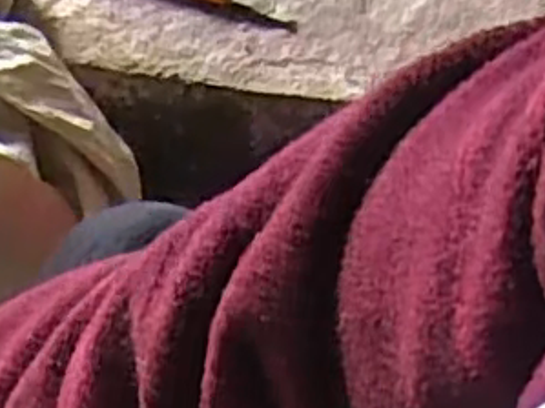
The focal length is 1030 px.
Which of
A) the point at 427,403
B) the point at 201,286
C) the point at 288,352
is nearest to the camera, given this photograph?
the point at 427,403

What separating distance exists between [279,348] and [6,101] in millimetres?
554

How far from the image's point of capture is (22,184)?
76.9 cm

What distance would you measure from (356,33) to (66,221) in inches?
11.62

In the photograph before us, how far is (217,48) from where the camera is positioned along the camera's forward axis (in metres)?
0.887

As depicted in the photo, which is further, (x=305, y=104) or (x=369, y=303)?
(x=305, y=104)

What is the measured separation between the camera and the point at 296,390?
28.6 centimetres

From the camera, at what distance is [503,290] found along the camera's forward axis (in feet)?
0.737

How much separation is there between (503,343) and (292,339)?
7.2 centimetres

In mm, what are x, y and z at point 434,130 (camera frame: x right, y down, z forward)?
(42, -20, 274)

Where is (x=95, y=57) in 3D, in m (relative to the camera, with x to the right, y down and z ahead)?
(-0.155, -0.128, 0.885)

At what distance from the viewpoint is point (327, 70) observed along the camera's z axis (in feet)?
2.850

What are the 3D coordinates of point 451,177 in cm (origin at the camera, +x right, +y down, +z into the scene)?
(4.2, -0.7, 25.2)

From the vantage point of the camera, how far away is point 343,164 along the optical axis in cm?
28.7

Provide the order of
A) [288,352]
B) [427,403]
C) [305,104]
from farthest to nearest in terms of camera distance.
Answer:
[305,104], [288,352], [427,403]

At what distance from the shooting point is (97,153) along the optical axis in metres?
0.790

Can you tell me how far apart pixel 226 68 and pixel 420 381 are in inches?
25.86

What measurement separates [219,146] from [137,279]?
1.853 feet

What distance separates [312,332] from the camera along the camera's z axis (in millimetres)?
284

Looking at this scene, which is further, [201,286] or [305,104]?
[305,104]

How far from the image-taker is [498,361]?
0.228 meters

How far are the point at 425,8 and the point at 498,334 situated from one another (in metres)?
0.710

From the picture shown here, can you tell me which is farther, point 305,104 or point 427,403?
point 305,104
